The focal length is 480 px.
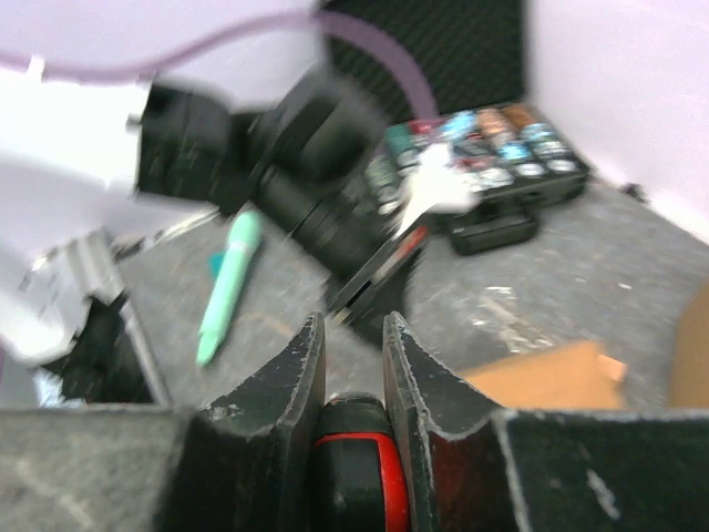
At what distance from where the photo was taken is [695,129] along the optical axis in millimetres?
621

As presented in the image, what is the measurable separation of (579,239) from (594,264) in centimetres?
4.7

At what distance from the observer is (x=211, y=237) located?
734mm

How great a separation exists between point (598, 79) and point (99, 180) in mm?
700

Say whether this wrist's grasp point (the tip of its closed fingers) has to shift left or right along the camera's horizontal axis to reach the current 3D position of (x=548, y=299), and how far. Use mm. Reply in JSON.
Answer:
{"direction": "right", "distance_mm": 248}

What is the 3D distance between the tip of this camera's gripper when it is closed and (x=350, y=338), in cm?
45.2

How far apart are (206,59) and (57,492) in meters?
0.750

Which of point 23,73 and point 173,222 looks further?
point 173,222

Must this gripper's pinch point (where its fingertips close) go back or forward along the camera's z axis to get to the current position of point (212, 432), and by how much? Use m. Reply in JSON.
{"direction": "back", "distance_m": 0.111}

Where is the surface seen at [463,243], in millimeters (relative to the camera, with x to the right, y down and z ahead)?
(149, -31, 652)

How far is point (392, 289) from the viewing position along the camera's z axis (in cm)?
39.5

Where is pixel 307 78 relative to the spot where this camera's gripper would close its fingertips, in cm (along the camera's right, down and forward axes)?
(-3.2, -14.4, 17.4)

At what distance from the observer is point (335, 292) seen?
38.1 cm

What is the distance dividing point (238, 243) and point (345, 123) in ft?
1.303

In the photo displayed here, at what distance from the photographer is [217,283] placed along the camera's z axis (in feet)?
2.078

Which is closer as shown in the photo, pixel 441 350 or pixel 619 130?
pixel 441 350

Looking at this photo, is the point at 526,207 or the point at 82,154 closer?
the point at 82,154

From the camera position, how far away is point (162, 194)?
321 mm

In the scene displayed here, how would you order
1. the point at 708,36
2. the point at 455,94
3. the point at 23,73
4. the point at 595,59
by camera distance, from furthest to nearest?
the point at 455,94, the point at 595,59, the point at 708,36, the point at 23,73

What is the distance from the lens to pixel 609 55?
67.5 cm

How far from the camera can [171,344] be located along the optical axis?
612 millimetres

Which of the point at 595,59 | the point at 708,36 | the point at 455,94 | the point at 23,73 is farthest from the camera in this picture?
the point at 455,94

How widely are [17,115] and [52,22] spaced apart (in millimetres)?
382

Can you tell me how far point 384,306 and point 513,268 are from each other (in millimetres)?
313

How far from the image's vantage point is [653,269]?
2.046ft

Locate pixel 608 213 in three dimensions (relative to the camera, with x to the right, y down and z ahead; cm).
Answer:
(37.6, -7.8, 69.8)

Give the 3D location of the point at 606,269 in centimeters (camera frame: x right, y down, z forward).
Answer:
(33.6, 0.5, 63.0)
